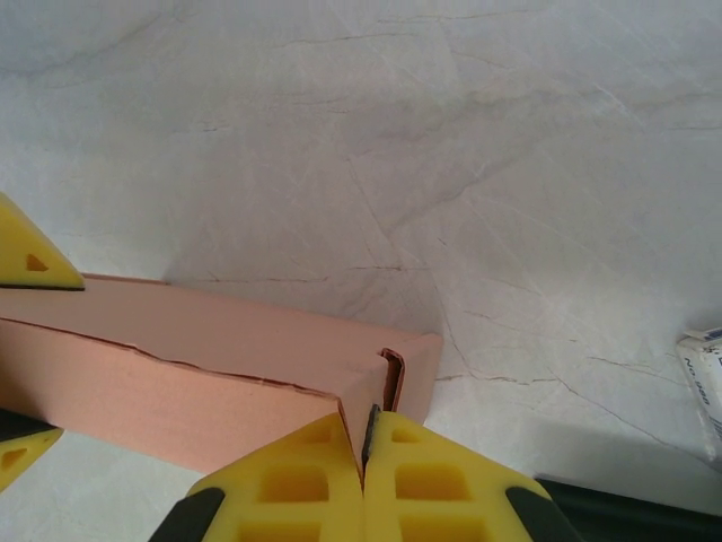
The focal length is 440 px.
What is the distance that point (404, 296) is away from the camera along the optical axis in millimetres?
205

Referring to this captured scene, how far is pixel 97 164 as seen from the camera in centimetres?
25.7

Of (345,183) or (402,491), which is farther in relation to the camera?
(345,183)

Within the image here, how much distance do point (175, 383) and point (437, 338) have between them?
11.5 cm

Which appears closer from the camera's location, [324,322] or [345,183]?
[324,322]

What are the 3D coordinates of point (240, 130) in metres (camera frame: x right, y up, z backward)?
(-0.060, 0.074, -0.231)

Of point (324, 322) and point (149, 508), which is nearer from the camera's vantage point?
point (324, 322)

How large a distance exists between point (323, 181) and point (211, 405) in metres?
0.133

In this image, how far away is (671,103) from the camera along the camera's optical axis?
6.96 inches

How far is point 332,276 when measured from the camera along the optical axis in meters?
0.215

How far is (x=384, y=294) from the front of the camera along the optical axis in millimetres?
207

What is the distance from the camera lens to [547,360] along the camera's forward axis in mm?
187

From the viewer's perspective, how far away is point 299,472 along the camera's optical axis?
69 millimetres

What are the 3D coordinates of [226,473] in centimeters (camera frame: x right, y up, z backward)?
(-2.0, -3.0, -6.6)

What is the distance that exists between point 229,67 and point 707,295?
0.244 metres

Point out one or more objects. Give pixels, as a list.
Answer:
- paper box (226, 339)

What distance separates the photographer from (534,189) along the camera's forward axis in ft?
0.625

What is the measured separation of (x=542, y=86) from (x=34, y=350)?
0.212 metres
